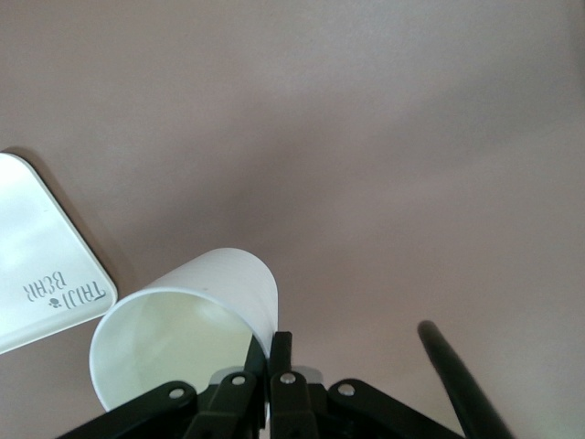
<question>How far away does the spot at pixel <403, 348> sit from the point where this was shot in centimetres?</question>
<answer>45.2</answer>
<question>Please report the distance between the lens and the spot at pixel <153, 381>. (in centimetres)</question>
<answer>16.0</answer>
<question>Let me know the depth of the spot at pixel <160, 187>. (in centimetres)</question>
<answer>38.9</answer>
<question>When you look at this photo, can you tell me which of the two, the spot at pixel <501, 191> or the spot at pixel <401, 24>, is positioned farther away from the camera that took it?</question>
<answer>spot at pixel <501, 191></answer>
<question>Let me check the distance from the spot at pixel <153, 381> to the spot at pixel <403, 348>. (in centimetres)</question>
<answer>36.8</answer>
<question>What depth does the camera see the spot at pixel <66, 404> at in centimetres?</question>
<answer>52.5</answer>
